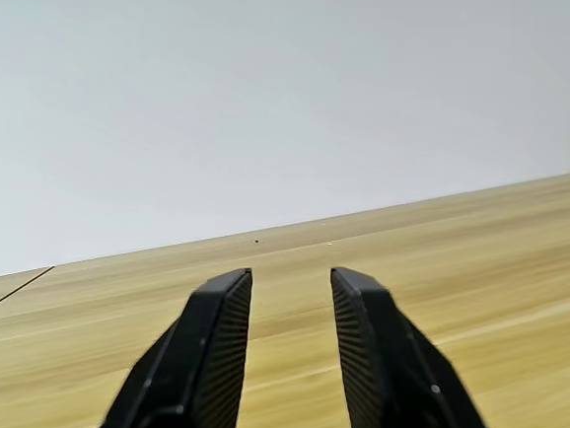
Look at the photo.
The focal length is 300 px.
Say whether the plain light wall located at 258,103 sits closer to the lens than the point at 561,248 does.
[1] Yes
[2] No
[2]
Which of the two, the point at 218,353 or the point at 300,123, is further from the camera?
[1] the point at 300,123
[2] the point at 218,353
[1]
Determine whether the point at 353,224 is located at a distance greater than 46 inches from the camera.
[1] No
[2] Yes
[1]
How far from the camera would you say the point at 16,372 is?
[1] 10.6 inches
[2] 24.3 inches
[3] 6.9 inches
[4] 16.0 inches
[1]
How far does the point at 211,307 lie from the point of view of this shot?
[1] 2.6 inches
[2] 3.7 inches
[1]
I'd like the distance from the camera to the point at 346,286.
[1] 13.1 inches
[2] 3.0 inches
[3] 4.9 inches
[4] 8.0 inches
[2]
